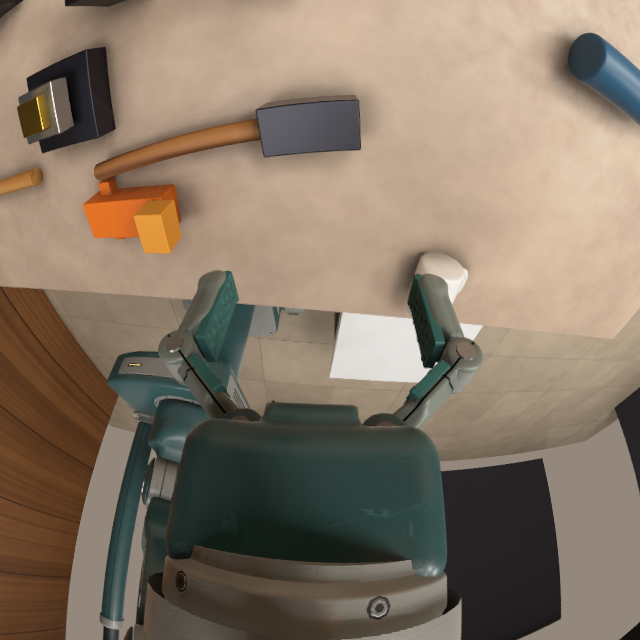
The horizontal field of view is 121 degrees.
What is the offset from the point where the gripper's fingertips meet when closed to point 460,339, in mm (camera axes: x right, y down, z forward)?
(43, 20, -30)

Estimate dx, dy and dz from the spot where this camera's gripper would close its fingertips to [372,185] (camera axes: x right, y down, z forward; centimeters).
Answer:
(6.5, -15.4, 23.2)

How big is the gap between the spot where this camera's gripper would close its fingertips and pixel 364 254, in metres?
0.329

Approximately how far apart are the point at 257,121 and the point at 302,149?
54 millimetres

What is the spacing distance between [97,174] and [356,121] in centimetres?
33.1

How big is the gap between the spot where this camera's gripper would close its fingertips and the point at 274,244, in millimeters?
327

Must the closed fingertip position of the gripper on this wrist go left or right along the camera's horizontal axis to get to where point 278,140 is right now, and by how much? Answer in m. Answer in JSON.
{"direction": "left", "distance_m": 0.042}

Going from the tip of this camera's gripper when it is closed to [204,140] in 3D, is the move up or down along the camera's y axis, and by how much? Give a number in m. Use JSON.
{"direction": "up", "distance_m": 0.182}

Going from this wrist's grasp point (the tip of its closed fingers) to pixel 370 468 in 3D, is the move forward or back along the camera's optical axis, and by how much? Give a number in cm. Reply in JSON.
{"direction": "back", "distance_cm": 6.7}

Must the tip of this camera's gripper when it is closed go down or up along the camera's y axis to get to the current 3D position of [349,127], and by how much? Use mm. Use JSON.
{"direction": "up", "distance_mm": 171}

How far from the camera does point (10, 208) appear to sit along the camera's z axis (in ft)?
1.113

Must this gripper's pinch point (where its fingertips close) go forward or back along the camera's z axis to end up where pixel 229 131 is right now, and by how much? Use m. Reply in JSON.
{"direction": "forward", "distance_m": 0.151}

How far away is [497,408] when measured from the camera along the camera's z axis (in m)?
2.426

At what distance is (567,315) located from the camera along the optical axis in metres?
0.497

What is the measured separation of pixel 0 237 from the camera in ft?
1.260

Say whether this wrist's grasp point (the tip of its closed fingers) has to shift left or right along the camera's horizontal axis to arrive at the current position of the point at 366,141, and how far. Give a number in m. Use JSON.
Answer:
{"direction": "right", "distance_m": 0.053}

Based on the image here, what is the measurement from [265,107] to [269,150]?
0.046 meters

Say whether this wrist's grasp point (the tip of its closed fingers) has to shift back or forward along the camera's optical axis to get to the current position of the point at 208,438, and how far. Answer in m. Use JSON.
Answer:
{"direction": "back", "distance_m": 0.062}

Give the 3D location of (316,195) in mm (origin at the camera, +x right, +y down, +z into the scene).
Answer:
(-4, -159, 366)

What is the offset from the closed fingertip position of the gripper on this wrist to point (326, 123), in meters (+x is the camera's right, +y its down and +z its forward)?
(0.005, -0.174, 0.131)
